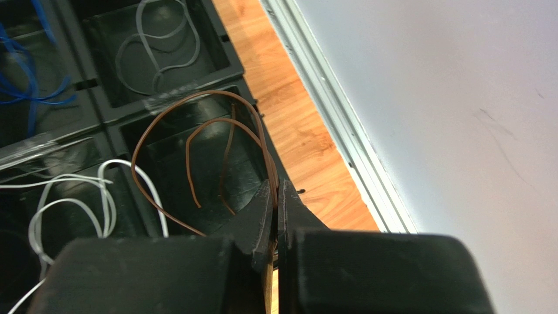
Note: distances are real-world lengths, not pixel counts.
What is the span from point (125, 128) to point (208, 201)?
113 mm

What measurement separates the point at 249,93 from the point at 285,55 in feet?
0.41

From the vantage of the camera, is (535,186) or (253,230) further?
(535,186)

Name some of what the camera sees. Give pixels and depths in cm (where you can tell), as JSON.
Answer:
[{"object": "springy brown cable", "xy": [133, 166]}, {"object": "matte black organiser", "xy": [163, 101], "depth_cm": 22.5}]

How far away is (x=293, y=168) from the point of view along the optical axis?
0.32 meters

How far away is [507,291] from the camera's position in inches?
11.30

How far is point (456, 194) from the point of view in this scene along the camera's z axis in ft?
0.95

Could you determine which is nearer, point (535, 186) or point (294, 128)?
point (535, 186)

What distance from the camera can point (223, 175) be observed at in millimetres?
306

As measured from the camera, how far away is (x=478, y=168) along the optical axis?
253 mm

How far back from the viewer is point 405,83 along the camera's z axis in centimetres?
28.6

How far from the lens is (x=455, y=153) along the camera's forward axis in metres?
0.27

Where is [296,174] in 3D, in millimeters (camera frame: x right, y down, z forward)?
(24, 21, 323)

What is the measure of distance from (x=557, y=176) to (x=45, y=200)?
17.02 inches

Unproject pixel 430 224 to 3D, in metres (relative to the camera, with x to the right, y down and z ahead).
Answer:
(0.194, 0.086, 0.349)

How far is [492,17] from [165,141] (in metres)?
0.30

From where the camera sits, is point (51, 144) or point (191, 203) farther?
point (191, 203)

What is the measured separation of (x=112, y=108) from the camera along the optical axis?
0.22 meters
